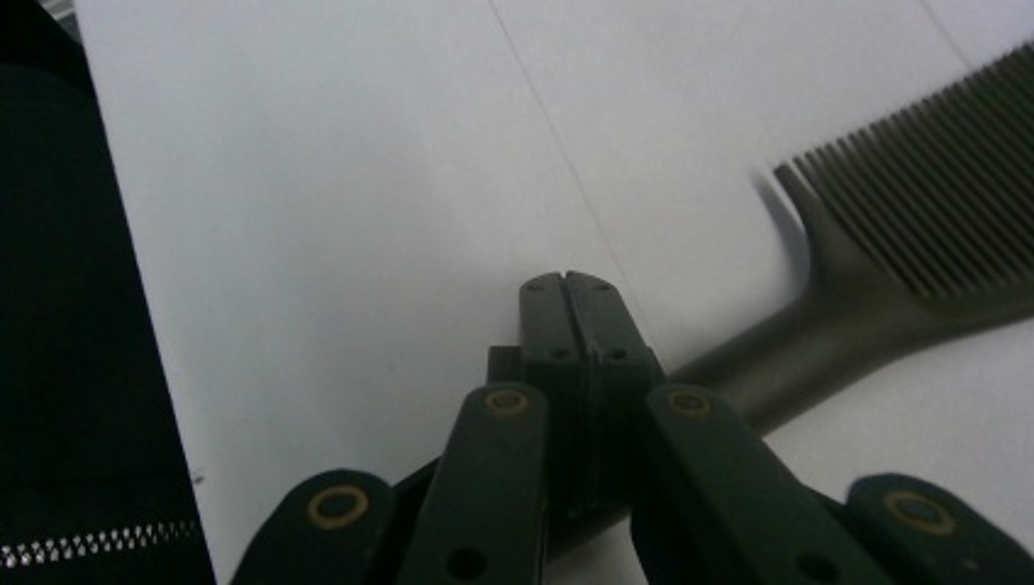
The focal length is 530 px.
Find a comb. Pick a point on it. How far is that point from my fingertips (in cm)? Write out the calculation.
Where the fingertips would meet: at (558, 322), depth ≈ 11.2 cm
Comb: at (910, 193), depth ≈ 11.1 cm
Forward = object depth - fingertip depth = 11.1 - 11.2 = -0.1 cm
Right of the fingertips ≈ 7.5 cm
Down from the fingertips ≈ -2.7 cm
Distance = sqrt(forward^2 + right^2 + down^2) = sqrt((-0.1)^2 + 7.5^2 + (-2.7)^2) = 8.0 cm
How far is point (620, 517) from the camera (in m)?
0.09
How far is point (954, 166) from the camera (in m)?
0.11
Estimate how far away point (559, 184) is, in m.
0.12
